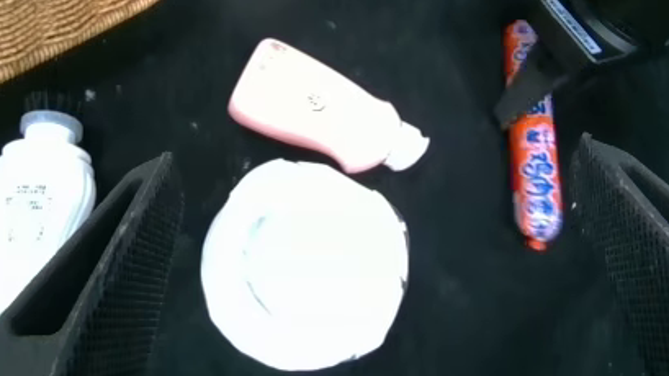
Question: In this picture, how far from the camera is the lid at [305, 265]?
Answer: 25.3cm.

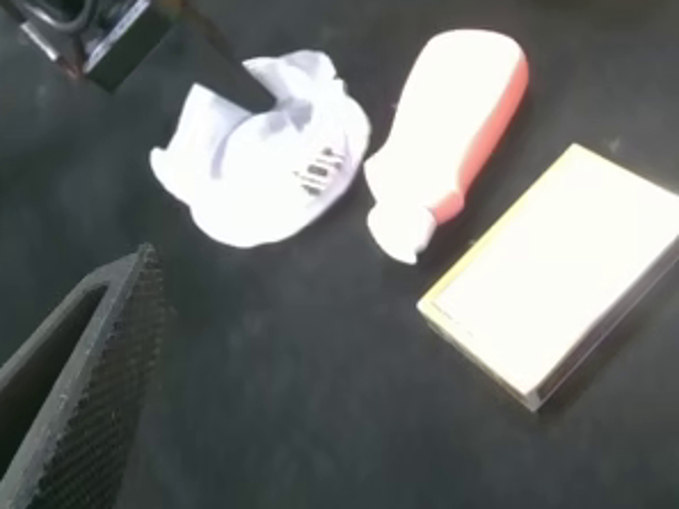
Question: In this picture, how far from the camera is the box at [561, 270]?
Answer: 28.2cm.

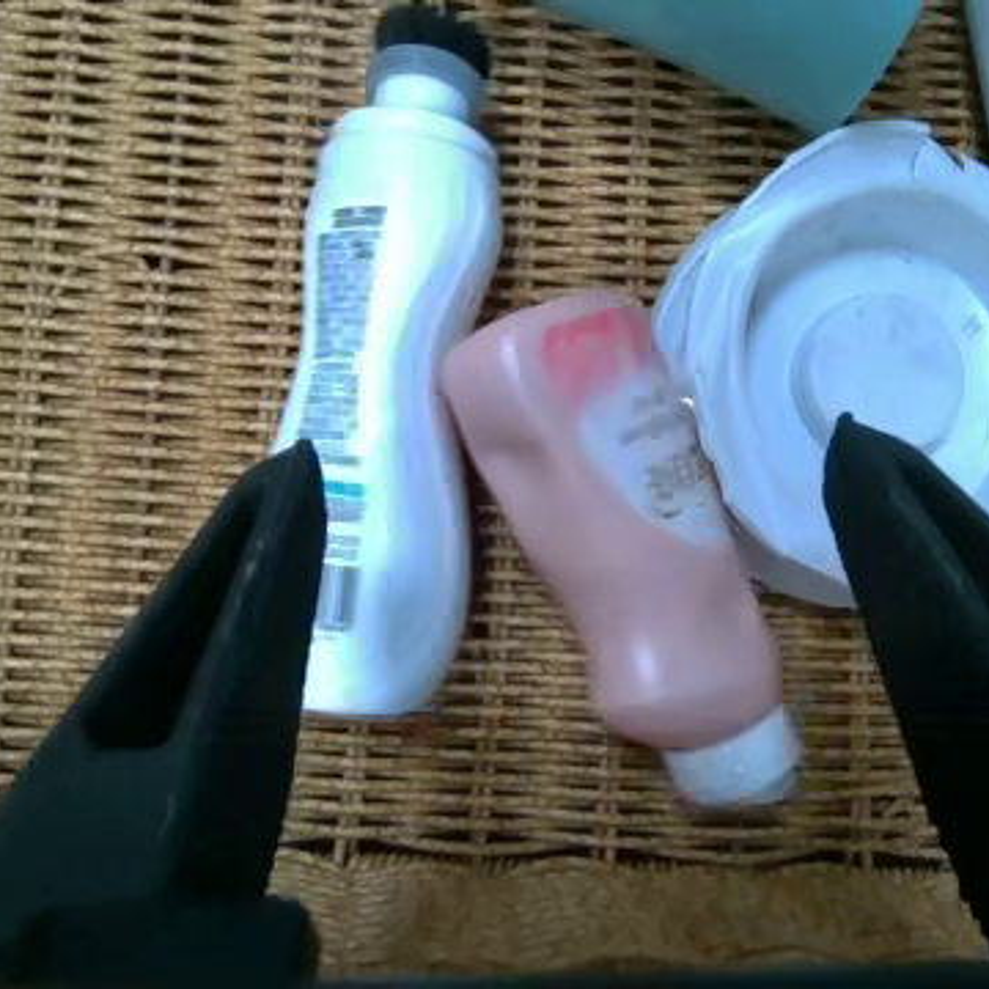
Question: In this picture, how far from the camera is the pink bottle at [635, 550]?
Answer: 17.3cm.

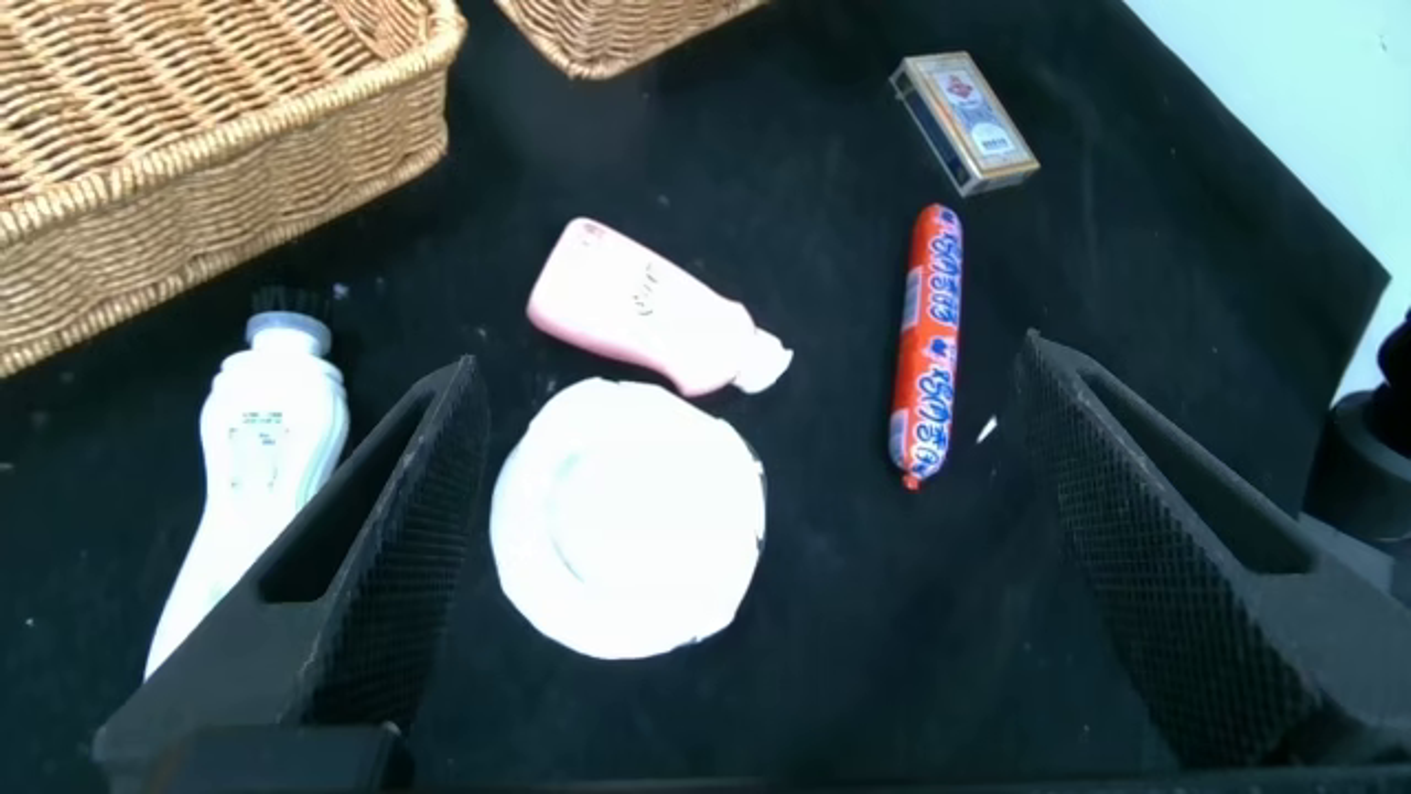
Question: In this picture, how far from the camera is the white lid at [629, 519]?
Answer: 25.6cm.

